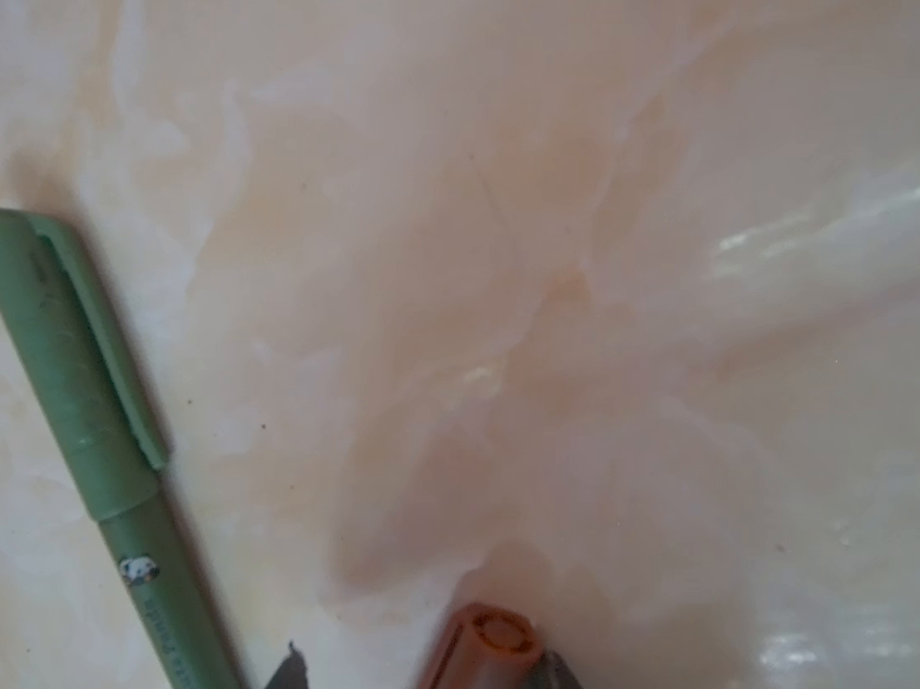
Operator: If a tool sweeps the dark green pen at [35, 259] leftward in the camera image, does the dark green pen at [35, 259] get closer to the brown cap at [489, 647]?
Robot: no
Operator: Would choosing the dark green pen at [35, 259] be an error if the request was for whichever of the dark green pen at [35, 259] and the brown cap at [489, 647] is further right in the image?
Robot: yes
